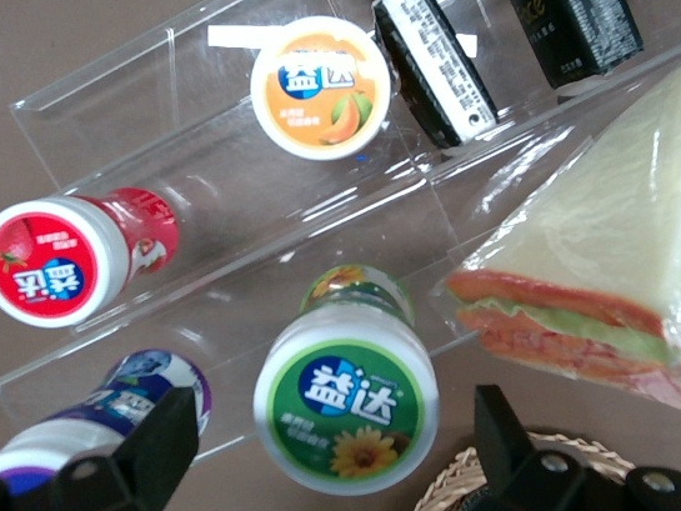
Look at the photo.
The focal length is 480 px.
- gripper lateral delta to the green sunflower label at (347,395) (centimetres; count right as positive): 0.3
